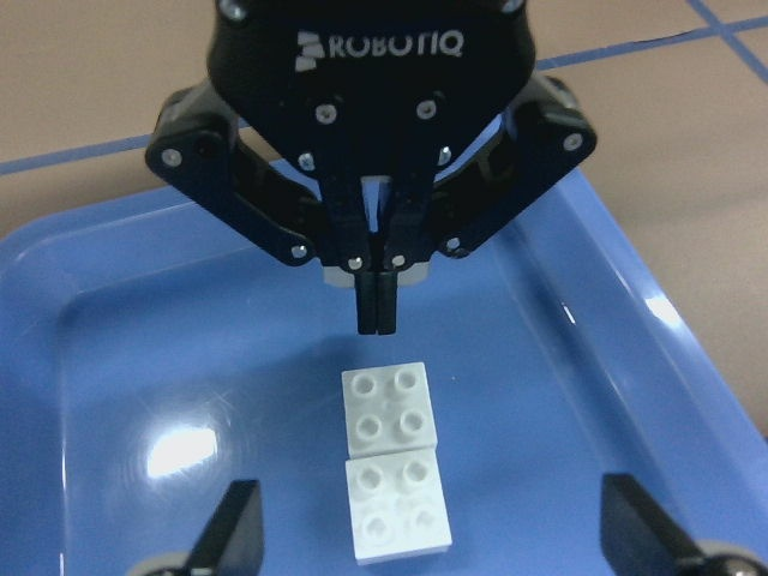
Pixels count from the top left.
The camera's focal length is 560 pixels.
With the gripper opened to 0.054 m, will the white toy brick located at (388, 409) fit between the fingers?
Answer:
Yes
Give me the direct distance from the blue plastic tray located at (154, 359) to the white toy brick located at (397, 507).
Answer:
0.123 m
